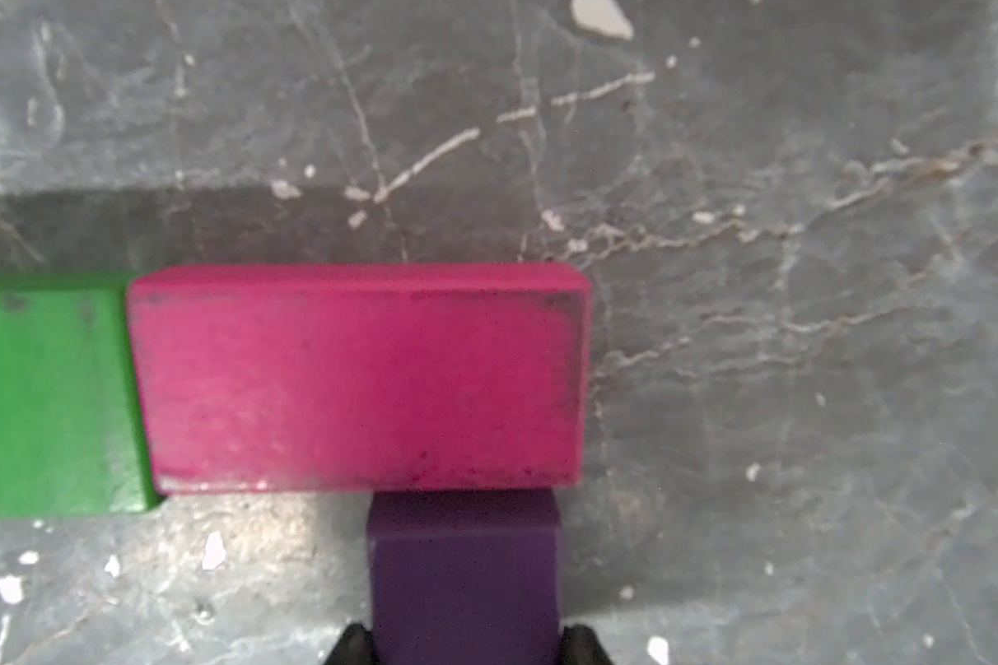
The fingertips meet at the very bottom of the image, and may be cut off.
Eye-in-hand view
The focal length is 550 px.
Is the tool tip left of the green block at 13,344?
nope
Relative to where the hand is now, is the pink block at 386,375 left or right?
left
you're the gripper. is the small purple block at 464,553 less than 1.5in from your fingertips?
yep
